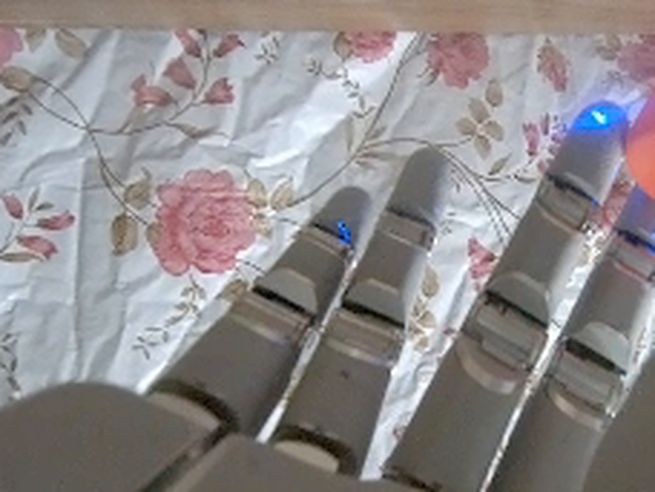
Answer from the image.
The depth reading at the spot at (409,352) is 57 cm.
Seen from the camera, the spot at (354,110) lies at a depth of 59 cm.
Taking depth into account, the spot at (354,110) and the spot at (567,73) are 21 cm apart.
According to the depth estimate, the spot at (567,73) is 61 cm from the camera.
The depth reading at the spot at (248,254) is 57 cm.
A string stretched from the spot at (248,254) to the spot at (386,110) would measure 17 cm.
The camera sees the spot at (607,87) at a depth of 62 cm.
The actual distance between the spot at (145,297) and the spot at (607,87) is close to 46 cm.
